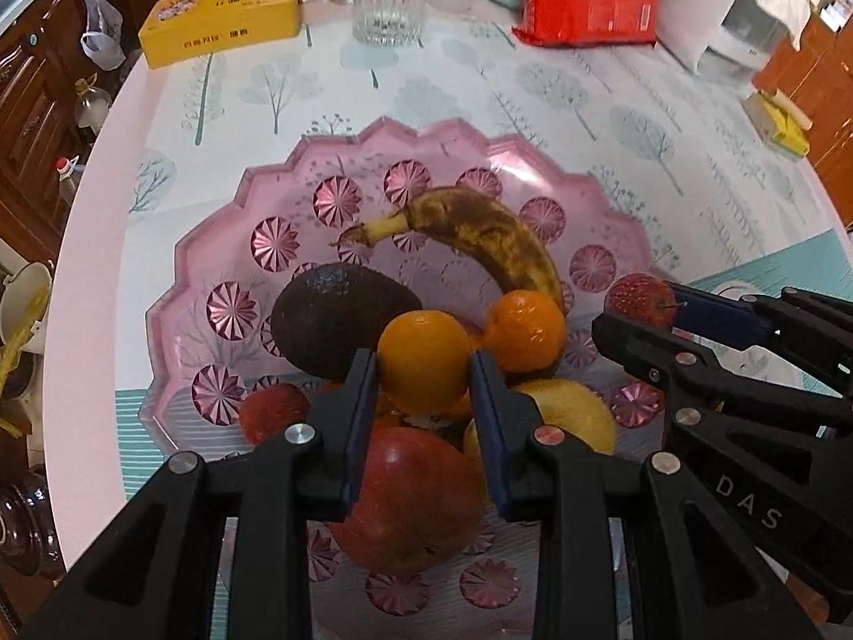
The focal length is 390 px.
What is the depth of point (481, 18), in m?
0.43
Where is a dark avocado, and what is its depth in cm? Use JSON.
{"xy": [338, 322], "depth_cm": 16.9}
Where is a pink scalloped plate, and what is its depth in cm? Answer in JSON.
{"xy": [217, 239], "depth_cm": 17.8}
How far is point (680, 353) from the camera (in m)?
0.10
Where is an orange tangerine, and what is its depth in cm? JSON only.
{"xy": [423, 360], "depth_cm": 11.6}
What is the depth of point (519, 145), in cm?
22.3
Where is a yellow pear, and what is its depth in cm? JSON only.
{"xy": [573, 414], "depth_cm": 15.0}
